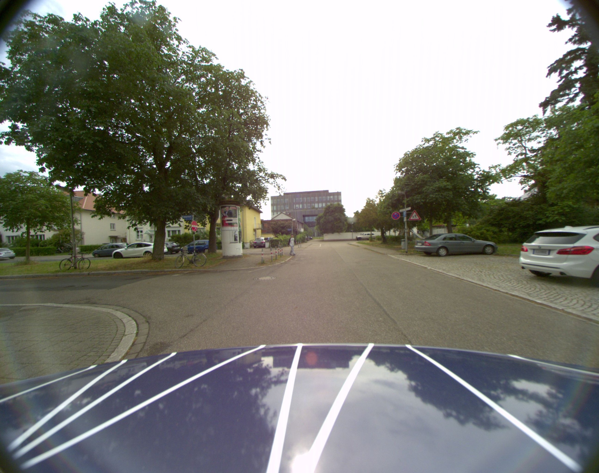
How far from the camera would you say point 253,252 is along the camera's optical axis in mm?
25341

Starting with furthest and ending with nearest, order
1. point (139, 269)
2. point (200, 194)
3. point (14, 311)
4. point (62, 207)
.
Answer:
point (62, 207)
point (200, 194)
point (139, 269)
point (14, 311)

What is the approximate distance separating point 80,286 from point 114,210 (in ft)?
22.7

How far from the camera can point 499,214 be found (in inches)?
818

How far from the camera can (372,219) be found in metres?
25.0

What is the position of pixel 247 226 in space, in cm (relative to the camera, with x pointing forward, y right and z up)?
(3298, -840, 193)

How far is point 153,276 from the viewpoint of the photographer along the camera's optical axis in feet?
34.6

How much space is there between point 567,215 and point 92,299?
94.8 ft

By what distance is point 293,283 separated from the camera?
23.9 ft

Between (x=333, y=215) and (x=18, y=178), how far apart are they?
48.4 m

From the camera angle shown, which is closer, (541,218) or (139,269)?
(139,269)

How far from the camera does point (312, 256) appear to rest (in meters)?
17.0

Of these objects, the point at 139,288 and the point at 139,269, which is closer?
the point at 139,288

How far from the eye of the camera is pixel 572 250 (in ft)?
18.0

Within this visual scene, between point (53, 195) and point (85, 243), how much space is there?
22.9 metres

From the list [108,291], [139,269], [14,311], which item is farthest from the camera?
[139,269]

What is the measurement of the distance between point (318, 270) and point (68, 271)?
14.1 m

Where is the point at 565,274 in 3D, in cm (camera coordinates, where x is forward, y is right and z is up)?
(551, 695, -93)

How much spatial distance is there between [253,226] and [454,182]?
29342 mm

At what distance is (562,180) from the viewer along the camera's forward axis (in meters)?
9.79

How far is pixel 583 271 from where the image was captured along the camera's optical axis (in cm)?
530

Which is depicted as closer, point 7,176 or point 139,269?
point 139,269

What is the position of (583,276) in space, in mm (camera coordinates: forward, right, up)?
(5295, 7125, -951)
